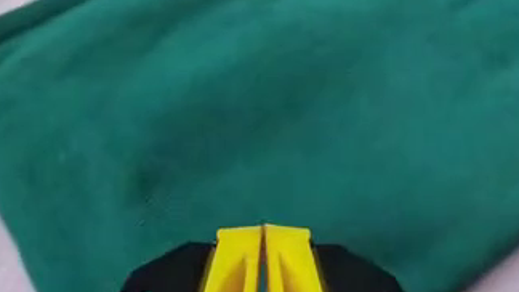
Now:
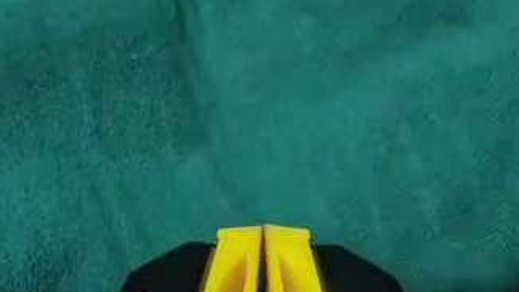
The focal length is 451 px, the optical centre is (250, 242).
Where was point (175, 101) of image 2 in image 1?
[382, 104]
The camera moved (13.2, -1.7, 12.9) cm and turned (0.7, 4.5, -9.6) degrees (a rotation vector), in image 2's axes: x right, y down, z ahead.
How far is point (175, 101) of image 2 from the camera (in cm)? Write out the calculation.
Match in image 1: (382, 104)
Lens distortion: too large to triangulate
Depth ≈ 21.9 cm
